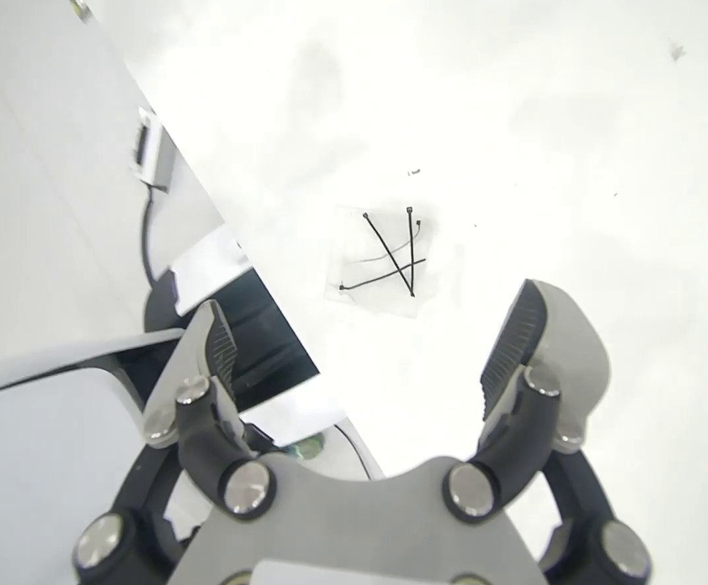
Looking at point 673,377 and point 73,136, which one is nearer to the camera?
point 673,377

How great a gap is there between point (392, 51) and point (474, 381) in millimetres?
329

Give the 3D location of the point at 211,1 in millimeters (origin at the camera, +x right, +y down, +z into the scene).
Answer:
(-147, -302, 298)

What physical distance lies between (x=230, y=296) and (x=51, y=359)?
0.40 meters

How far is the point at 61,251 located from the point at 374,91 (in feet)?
5.73

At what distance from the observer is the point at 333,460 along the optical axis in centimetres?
120.7

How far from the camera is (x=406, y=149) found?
275 mm

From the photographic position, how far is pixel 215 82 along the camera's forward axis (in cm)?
31.7

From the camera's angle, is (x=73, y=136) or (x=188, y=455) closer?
(x=188, y=455)

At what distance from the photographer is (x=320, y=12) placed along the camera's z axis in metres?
0.27

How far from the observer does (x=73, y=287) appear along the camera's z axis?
1.41m

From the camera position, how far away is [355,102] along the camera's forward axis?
279 mm

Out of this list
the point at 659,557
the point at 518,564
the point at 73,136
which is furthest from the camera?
the point at 73,136

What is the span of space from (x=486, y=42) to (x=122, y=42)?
15.70 inches

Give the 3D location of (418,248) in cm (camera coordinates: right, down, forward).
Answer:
(6.5, -4.5, 29.3)

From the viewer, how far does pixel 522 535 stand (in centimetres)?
32.5

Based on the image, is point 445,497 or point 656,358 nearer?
point 445,497

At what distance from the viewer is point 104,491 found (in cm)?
31.8

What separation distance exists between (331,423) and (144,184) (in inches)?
45.95

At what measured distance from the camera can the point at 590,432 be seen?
28.1 cm

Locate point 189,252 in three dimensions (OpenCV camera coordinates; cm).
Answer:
(-43.1, -10.8, 78.5)

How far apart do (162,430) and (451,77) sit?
315 mm

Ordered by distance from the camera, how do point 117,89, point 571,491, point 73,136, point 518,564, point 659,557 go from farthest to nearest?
point 73,136 > point 117,89 > point 659,557 > point 571,491 > point 518,564
